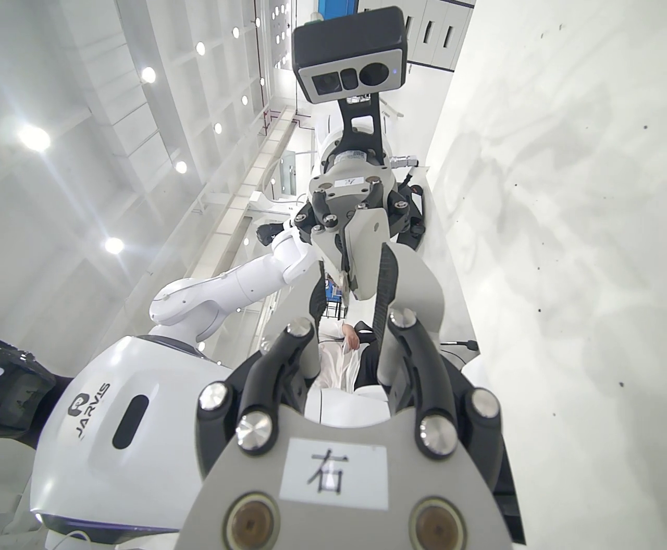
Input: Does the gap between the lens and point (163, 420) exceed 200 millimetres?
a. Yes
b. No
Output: a.
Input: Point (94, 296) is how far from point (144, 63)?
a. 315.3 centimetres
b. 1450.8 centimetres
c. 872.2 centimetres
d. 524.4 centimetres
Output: a.
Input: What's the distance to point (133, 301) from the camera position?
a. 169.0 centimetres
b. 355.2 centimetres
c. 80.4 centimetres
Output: b.
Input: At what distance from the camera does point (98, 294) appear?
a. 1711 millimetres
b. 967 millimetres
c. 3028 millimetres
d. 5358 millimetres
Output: c.
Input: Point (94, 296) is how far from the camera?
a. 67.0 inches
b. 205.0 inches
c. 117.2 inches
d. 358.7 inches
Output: c.
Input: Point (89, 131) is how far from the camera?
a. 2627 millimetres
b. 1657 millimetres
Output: a.
